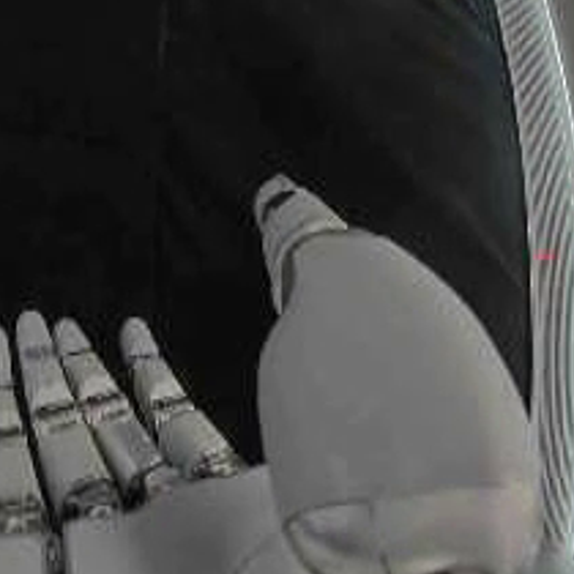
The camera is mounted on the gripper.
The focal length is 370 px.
Less than 30 centimetres between the lens and the point at (x=173, y=285)? Return JSON.
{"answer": false}
Checking: how far is the point at (x=181, y=181) from my camera right now, in centimeters? A rough figure will do. Return JSON.
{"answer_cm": 59}
Is the point at (x=162, y=200) nearer than 120 centimetres to the camera or not? Return JSON.
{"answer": true}
how far is the point at (x=124, y=211) from the point at (x=162, y=200) in real life
Give it in centimeters. A rough figure will do. Return JSON.
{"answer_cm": 7}
Give the depth of the point at (x=187, y=86) relative to the camera. Give it in centimeters. A rough figure will do. Return JSON.
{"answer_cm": 62}
